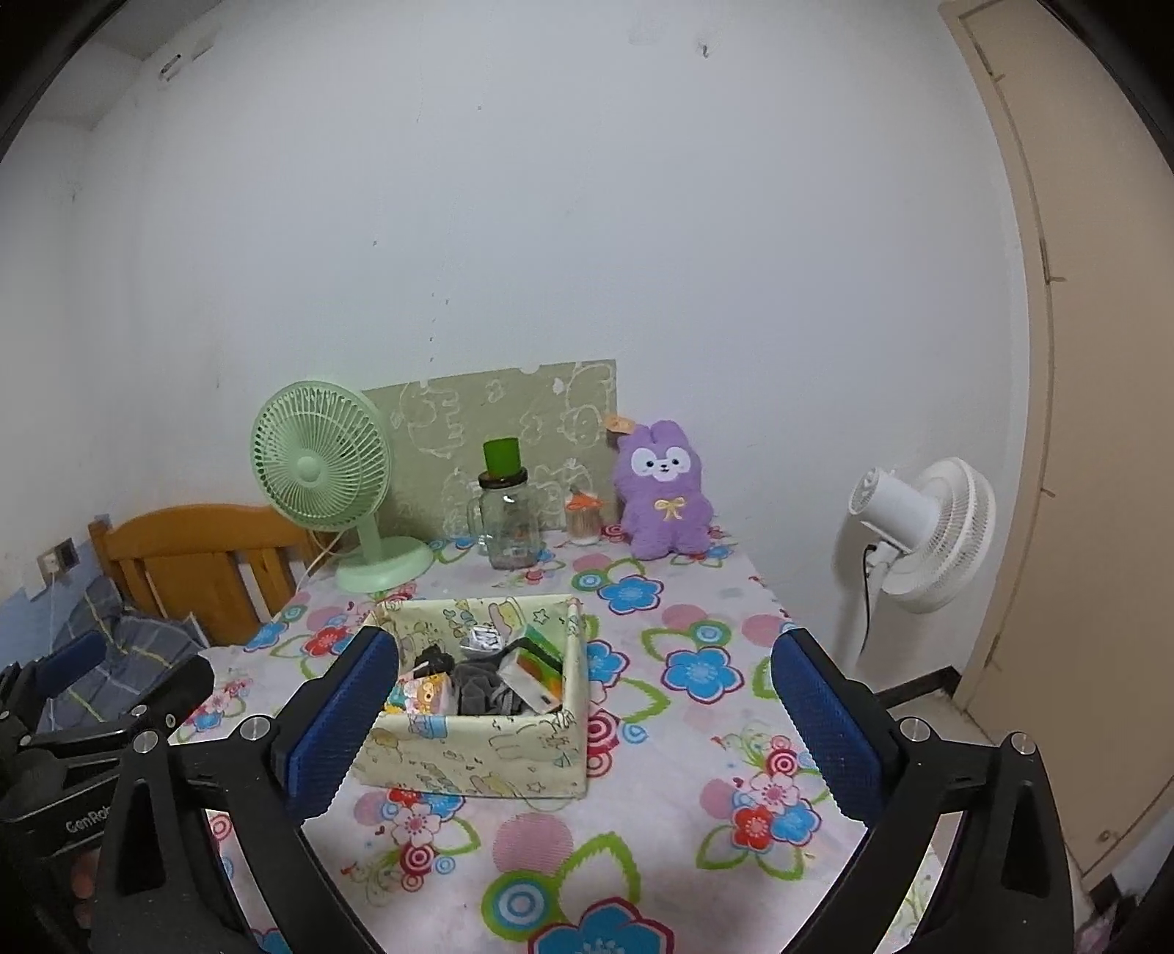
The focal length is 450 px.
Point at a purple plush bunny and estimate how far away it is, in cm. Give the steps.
Pixel: (663, 487)
Edge pixels: (615, 491), (701, 479)
Size in the image = √((701 - 615)² + (491 - 479)²) = 87 px
Physical size ≈ 13.5 cm
Depth = focal length × physical size / size in the image = 450 × 13.5 / 87 = 69.8 cm
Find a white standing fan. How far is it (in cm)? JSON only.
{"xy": [924, 535], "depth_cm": 61.2}
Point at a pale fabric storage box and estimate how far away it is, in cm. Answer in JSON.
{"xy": [483, 756], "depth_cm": 26.8}
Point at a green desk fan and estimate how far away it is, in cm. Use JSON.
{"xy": [323, 469], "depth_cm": 51.9}
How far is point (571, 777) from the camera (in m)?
0.28
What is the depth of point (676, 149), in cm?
58.8
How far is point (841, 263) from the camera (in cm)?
65.7
